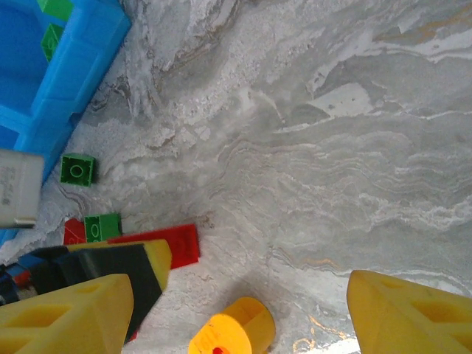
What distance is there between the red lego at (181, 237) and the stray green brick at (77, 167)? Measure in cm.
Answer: About 18 centimetres
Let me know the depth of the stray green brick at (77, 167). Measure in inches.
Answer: About 13 inches
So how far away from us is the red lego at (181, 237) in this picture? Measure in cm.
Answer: About 23 centimetres
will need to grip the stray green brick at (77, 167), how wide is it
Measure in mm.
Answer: About 36 millimetres
